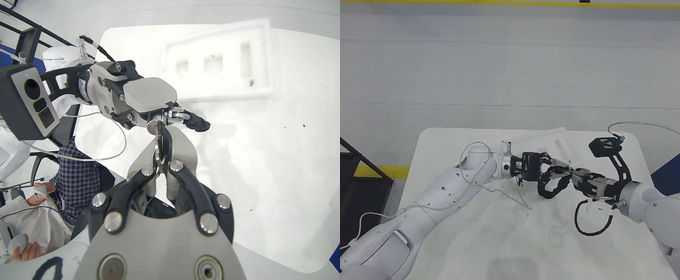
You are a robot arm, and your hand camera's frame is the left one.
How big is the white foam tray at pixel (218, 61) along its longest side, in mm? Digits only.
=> 309
